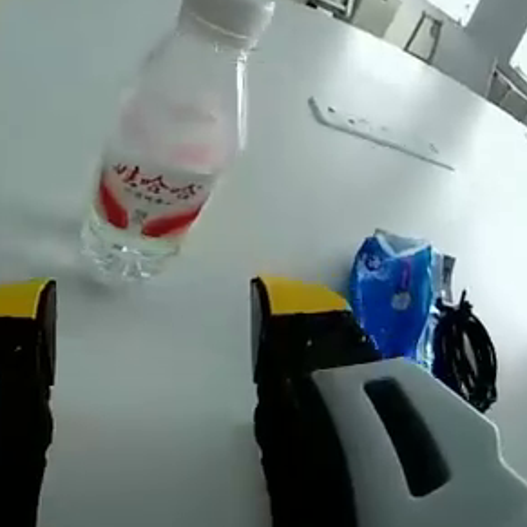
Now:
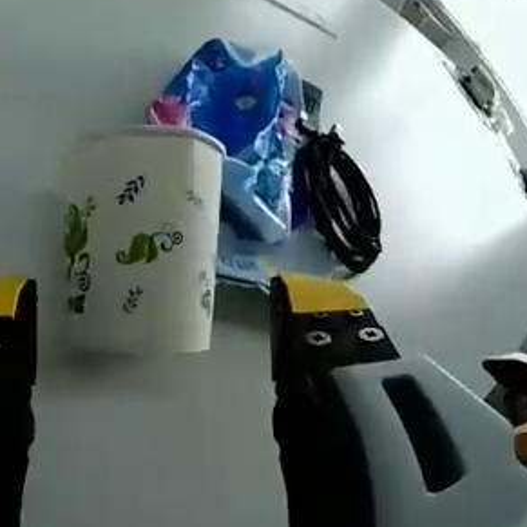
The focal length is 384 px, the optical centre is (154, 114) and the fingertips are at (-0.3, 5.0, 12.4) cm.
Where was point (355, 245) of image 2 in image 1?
[476, 398]
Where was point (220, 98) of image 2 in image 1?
[379, 299]
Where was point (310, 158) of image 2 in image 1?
[447, 332]
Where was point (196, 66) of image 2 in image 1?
[360, 272]
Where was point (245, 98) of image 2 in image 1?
[400, 296]
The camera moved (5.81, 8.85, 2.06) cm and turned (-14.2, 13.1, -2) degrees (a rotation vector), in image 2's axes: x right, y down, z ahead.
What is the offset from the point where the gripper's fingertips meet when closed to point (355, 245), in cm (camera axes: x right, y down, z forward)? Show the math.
In image 1: (476, 398)
Lens distortion: too large to triangulate
Estimated depth ~ 23.4 cm
Right of the camera ~ 14.3 cm
Down from the camera ~ 9.3 cm
From the fingertips = (right, down, depth) - fingertips = (14.3, 9.3, 23.4) - (-0.3, 5.0, 12.4) = (14.6, 4.3, 11.0) cm
If I closed now, would that point be between the fingertips? no
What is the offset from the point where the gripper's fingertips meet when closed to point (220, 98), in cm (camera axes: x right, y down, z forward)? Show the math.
In image 1: (379, 299)
Lens distortion: too large to triangulate
Estimated depth ~ 25.4 cm
Right of the camera = (x - centre x) * depth / focal length = (220 - 154) * 25.4 / 384 = 4.4 cm
Down from the camera = (y - centre y) * depth / focal length = (98 - 114) * 25.4 / 384 = -1.1 cm
From the fingertips = (right, down, depth) - fingertips = (4.4, -1.1, 25.4) - (-0.3, 5.0, 12.4) = (4.7, -6.1, 13.0) cm
If I closed now, would that point be between the fingertips? no
